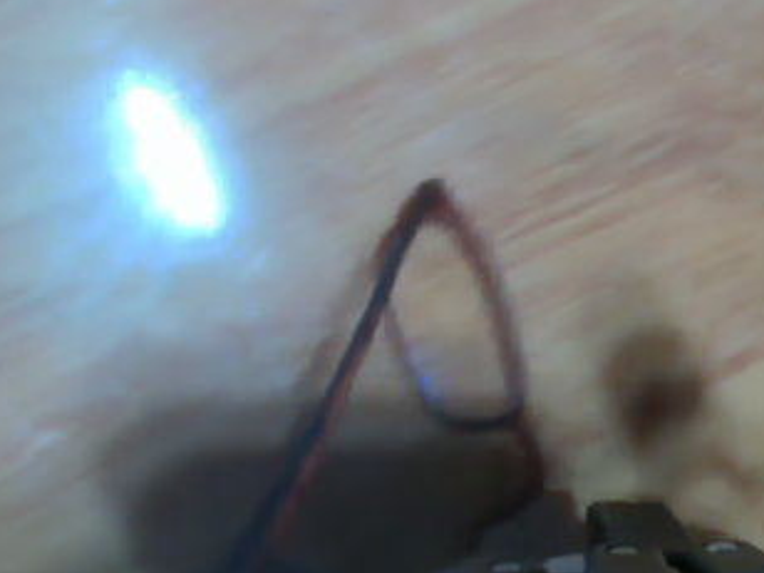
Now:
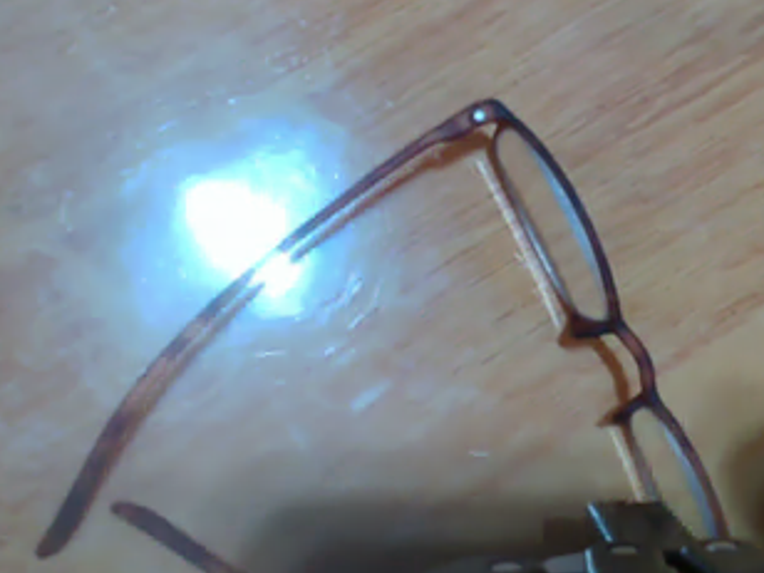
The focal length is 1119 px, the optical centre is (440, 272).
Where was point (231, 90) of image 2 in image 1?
[73, 148]
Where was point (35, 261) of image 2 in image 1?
out of view
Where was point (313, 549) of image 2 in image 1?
out of view
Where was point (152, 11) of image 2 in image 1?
out of view
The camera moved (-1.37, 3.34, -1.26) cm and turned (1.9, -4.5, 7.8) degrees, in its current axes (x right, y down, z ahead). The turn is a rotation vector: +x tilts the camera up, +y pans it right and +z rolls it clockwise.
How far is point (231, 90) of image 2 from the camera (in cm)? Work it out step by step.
In image 1: (73, 148)
Lens distortion: small
With the camera's turn undone = (73, 148) rotated by (-1.9, 4.5, -7.8) degrees = (158, 231)
Disparity in y = 231 - 90 = 141 px
Pixels from centre = 231 - 272 = -41 px
Depth = (focal length * move down - pixels from centre * move ahead) / disparity = (1119 * 3.34 - (-41) * (-1.26)) / 141 = (3737.46 - 51.66) / 141 = 3685.8 / 141 = 26.1 cm
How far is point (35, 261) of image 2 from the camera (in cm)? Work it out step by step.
In image 1: out of view, so can't triangulate
Estimated depth ~ 25.1 cm
